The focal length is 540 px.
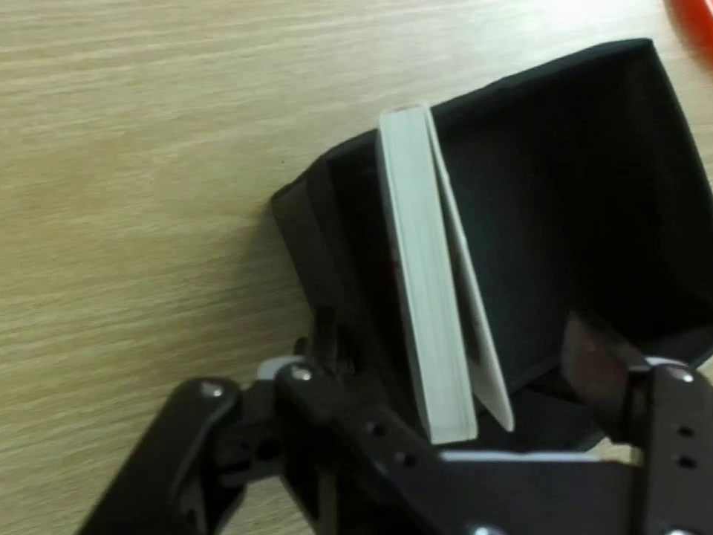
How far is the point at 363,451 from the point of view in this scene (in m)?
0.088

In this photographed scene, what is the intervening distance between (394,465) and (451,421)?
5.5 cm

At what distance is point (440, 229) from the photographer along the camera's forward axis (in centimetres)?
13.6

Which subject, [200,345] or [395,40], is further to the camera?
[395,40]

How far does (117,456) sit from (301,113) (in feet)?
0.518

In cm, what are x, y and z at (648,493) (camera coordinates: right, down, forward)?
(4.1, 3.2, 7.7)

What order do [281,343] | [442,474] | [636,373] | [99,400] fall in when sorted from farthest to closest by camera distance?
[281,343] > [99,400] > [636,373] > [442,474]

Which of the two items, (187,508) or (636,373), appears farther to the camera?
(636,373)

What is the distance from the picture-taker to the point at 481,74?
0.274 meters

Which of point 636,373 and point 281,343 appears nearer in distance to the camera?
point 636,373

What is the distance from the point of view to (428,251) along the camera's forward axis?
136 millimetres

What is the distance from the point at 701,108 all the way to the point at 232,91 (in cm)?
28.1

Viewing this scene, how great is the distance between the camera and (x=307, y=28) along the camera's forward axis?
24.2 centimetres

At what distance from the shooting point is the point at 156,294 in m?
0.214

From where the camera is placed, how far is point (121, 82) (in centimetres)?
21.3

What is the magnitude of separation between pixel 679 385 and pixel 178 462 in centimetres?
10.1

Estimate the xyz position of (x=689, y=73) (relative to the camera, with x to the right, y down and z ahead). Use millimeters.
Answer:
(200, -117, 328)

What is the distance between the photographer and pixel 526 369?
0.882 feet

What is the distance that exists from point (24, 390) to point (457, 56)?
0.237 meters

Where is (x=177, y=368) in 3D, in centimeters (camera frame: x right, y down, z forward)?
(-7.1, 4.0, 21.6)

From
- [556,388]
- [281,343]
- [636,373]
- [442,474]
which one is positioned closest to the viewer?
[442,474]

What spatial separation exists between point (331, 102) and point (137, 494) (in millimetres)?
195

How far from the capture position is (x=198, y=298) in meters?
0.220
